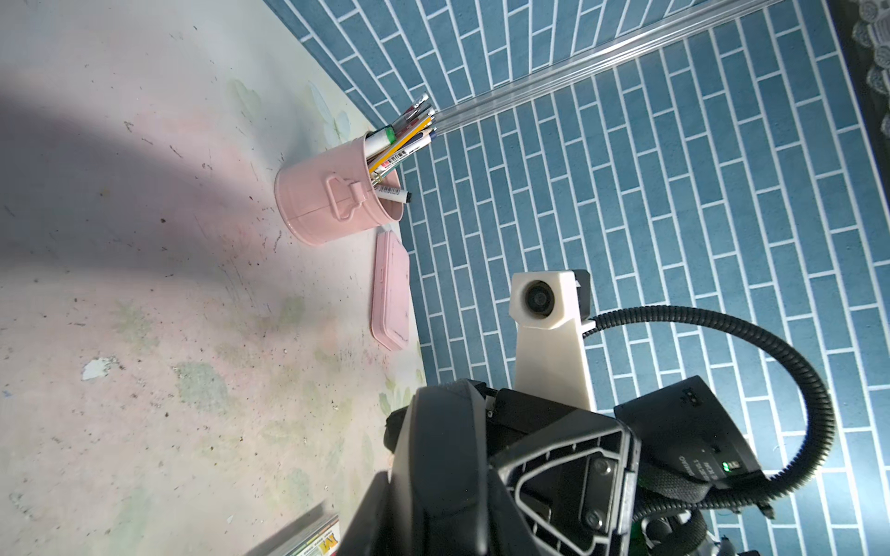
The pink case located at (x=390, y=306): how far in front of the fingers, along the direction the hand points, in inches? About 14.9 inches along the axis.
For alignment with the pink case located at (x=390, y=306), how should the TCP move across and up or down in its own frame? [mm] To center the pink case located at (x=390, y=306) on the tool axis, the gripper moves 71 millimetres to the left and 151 millimetres down.
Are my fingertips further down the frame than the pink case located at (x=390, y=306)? Yes.
